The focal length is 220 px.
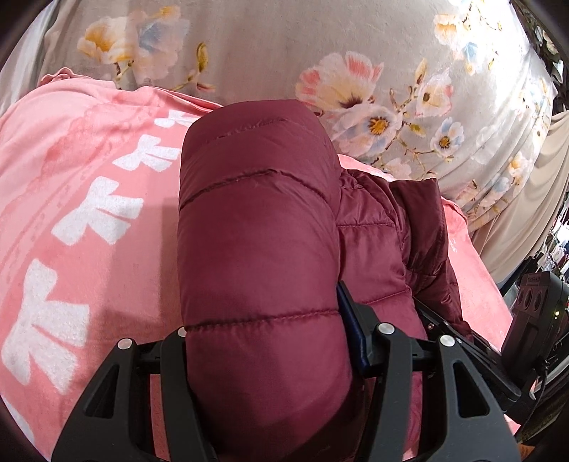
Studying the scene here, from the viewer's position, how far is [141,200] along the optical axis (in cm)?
22.3

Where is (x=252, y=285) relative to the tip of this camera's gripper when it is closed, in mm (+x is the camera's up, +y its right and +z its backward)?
(16, -11, 55)

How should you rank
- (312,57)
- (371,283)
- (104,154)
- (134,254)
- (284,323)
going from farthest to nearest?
(312,57)
(104,154)
(134,254)
(371,283)
(284,323)

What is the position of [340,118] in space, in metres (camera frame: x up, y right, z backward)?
(0.279, 0.138, -0.478)

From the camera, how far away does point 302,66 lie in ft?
1.183

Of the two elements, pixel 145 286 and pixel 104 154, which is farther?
pixel 104 154

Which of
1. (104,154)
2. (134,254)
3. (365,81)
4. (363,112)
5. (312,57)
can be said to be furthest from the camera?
(363,112)

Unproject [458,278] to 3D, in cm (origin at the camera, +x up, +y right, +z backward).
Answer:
(-11.7, 42.9, -40.6)

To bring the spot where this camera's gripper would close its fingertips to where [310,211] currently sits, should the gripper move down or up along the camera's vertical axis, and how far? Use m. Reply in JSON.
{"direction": "up", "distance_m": 0.044}

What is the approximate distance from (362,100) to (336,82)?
82 mm

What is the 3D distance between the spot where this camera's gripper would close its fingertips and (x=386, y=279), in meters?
0.074

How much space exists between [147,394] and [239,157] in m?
0.115

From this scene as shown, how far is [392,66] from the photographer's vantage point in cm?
35.5

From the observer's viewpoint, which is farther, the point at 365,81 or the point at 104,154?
the point at 365,81

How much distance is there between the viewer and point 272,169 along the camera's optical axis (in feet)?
0.335

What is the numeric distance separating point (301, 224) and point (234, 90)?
0.455m

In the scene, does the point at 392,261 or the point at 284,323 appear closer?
the point at 284,323

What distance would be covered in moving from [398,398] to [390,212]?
163 mm

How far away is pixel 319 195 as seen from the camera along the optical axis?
0.117 m

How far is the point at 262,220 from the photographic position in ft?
0.289

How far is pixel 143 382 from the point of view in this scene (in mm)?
57

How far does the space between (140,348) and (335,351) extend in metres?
0.082

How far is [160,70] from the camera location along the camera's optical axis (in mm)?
331

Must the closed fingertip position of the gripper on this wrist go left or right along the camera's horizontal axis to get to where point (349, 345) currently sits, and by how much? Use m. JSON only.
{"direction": "right", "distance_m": 0.028}

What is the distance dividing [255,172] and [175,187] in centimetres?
21.4

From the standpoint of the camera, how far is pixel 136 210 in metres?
0.209

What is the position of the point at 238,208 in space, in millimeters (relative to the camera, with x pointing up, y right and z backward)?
(10, -19, -90)
